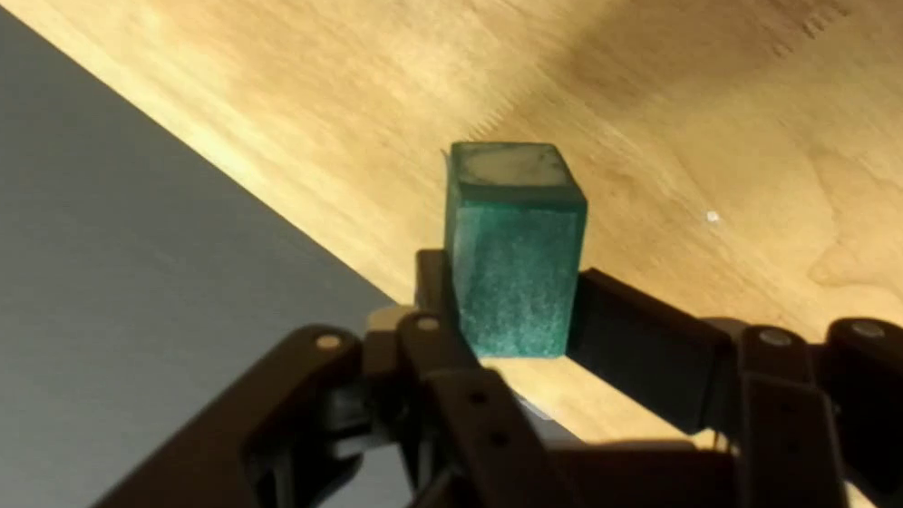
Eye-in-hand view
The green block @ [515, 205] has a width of 0.03 meters.
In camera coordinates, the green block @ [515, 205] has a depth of 0.14 meters.
